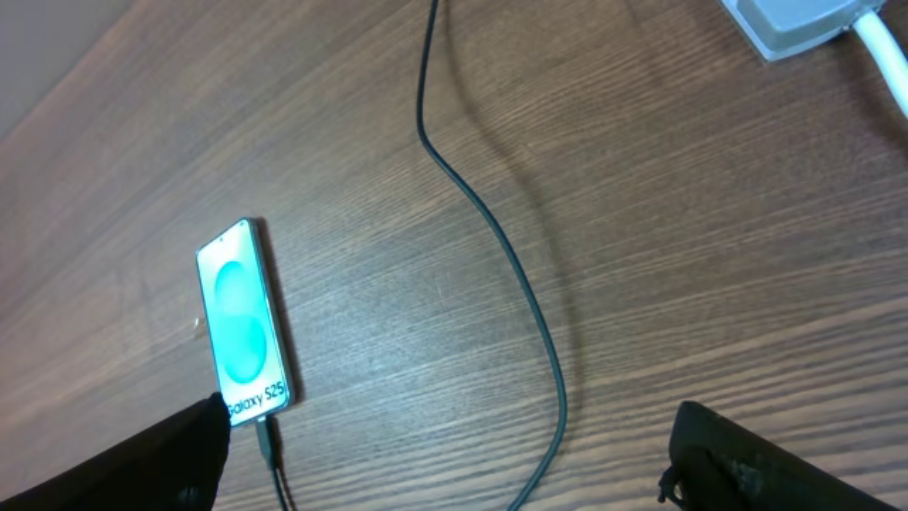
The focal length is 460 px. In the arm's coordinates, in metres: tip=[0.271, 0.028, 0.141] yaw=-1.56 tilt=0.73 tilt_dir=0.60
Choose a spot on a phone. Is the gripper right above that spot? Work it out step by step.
Phone: pixel (247, 347)
Spot straight below the gripper: (583, 369)
Gap right in the image ~ -0.234 m
Gap up in the image ~ 0.005 m
Image right, in the arm's axes = (cos(yaw), sin(yaw)) = (cos(-1.56), sin(-1.56)) = (0.011, -1.000)
Image up, in the arm's axes = (-sin(yaw), cos(yaw)) = (1.000, 0.011)
Move = gap right * image right + gap up * image up = -0.234 * (0.011, -1.000) + 0.005 * (1.000, 0.011) = (0.002, 0.234) m
Goal = tip + move = (0.271, 0.028) + (0.002, 0.234) = (0.273, 0.262) m
Length of the move = sqrt(0.002**2 + 0.234**2) = 0.234 m
Lined up (within 0.02 m)? 0.234 >= 0.02, so no
